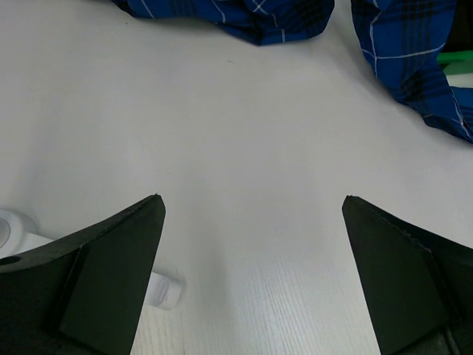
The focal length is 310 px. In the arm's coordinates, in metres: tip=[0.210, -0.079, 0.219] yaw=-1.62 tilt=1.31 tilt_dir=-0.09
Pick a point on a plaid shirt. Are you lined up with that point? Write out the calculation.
Plaid shirt: at (261, 5)
Going straight down, the gripper lands at: (227, 265)
Gap right in the image ≈ 0.028 m
Gap up in the image ≈ 0.347 m
Image right, in the arm's axes = (cos(yaw), sin(yaw)) = (cos(-1.62), sin(-1.62)) = (-0.049, -0.999)
Image up, in the arm's axes = (-sin(yaw), cos(yaw)) = (0.999, -0.049)
Move = gap right · image right + gap up · image up = 0.028 · (-0.049, -0.999) + 0.347 · (0.999, -0.049) = (0.345, -0.045) m
Goal = tip + move = (0.210, -0.079) + (0.345, -0.045) = (0.555, -0.124) m
Distance to move = √(0.345² + (-0.045)²) = 0.348 m
Lined up (within 0.02 m)? 0.348 ≥ 0.02, so no
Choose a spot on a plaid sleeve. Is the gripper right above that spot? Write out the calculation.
Plaid sleeve: at (403, 6)
Going straight down, the gripper lands at: (227, 265)
Gap right in the image ≈ 0.188 m
Gap up in the image ≈ 0.284 m
Image right, in the arm's axes = (cos(yaw), sin(yaw)) = (cos(-1.62), sin(-1.62)) = (-0.049, -0.999)
Image up, in the arm's axes = (-sin(yaw), cos(yaw)) = (0.999, -0.049)
Move = gap right · image right + gap up · image up = 0.188 · (-0.049, -0.999) + 0.284 · (0.999, -0.049) = (0.275, -0.202) m
Goal = tip + move = (0.210, -0.079) + (0.275, -0.202) = (0.485, -0.281) m
Distance to move = √(0.275² + (-0.202)²) = 0.341 m
Lined up (within 0.02 m)? 0.341 ≥ 0.02, so no
